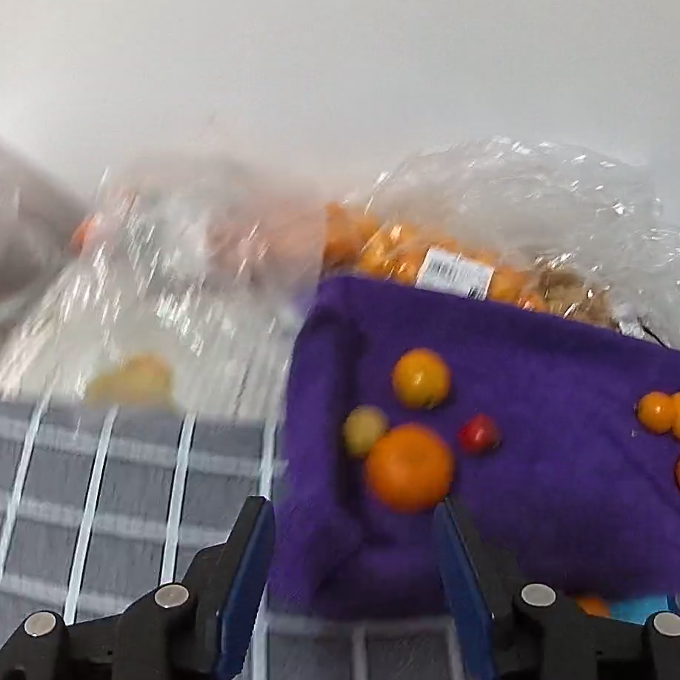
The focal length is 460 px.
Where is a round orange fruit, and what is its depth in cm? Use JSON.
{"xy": [408, 465], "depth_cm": 20.3}
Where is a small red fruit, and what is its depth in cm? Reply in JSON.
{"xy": [478, 435], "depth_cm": 24.1}
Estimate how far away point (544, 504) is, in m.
0.235
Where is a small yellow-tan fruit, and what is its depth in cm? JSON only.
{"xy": [367, 425], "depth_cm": 22.5}
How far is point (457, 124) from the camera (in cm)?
36.4
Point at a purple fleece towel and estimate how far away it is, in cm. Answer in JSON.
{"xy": [577, 488], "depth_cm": 24.8}
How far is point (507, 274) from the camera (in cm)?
36.5
